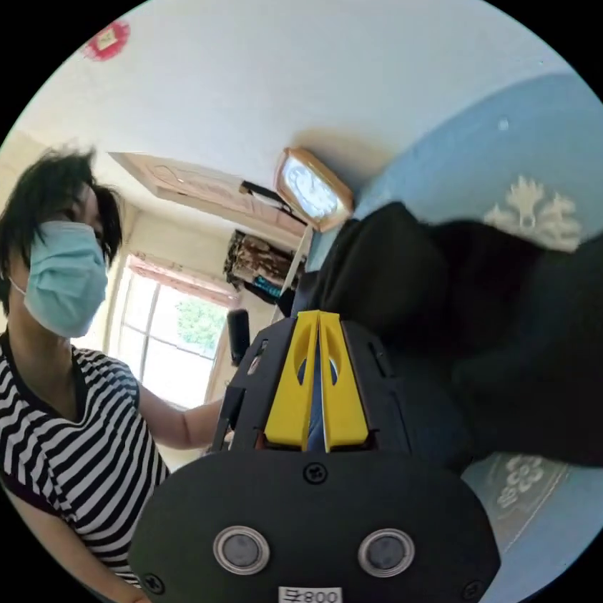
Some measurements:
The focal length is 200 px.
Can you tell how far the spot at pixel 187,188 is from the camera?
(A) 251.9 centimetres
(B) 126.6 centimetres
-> B
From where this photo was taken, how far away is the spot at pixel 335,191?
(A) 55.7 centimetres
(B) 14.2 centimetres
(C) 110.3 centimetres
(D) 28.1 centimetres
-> A
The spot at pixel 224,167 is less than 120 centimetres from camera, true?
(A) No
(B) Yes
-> B
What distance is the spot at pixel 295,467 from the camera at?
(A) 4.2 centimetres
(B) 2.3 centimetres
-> A
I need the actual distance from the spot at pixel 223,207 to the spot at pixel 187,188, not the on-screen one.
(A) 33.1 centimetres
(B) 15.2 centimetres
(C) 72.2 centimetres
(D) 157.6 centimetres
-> A
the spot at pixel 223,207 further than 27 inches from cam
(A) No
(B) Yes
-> B
